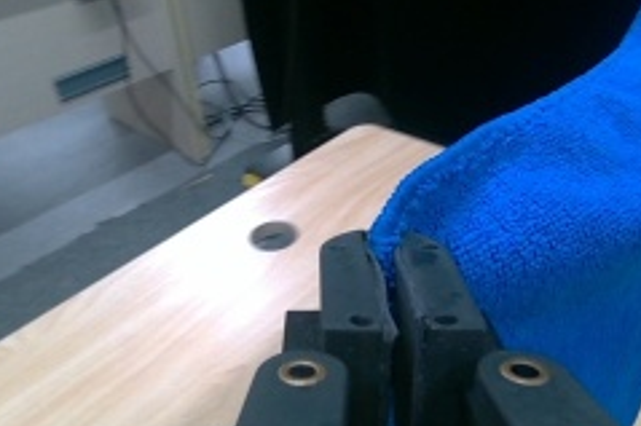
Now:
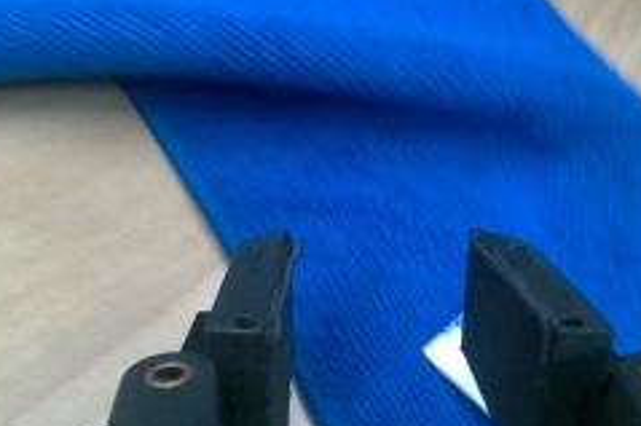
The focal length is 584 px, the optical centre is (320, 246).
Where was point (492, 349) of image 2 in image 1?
on the gripper
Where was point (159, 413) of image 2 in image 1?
on the gripper
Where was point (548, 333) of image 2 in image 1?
on the gripper
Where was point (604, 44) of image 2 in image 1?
hidden
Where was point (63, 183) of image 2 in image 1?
out of view
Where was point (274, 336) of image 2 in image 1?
on the gripper
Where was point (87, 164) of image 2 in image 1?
out of view
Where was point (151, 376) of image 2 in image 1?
on the gripper
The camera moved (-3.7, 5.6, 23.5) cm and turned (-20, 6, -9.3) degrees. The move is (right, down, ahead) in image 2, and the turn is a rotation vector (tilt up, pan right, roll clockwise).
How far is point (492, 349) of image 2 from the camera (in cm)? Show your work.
Same point in image 1: it moves with the camera, so can't triangulate
Estimated depth: about 8.9 cm
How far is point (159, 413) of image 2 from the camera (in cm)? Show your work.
Same point in image 1: it moves with the camera, so can't triangulate
Estimated depth: about 6.2 cm
